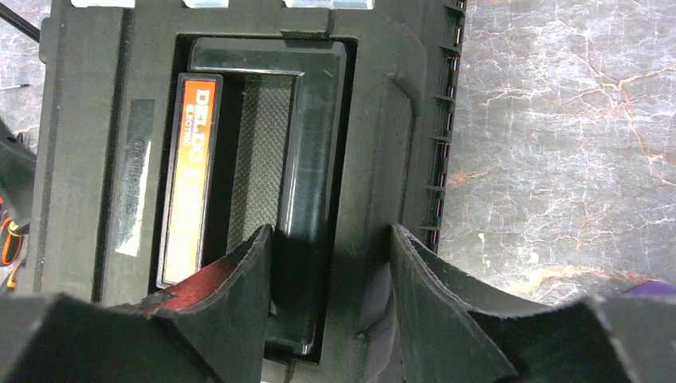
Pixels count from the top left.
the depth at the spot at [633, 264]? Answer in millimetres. 287 mm
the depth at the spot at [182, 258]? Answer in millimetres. 142 mm
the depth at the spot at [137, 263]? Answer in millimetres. 147 mm
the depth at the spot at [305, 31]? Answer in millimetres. 132 mm
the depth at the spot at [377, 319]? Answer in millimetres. 142 mm
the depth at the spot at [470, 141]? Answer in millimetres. 312 mm
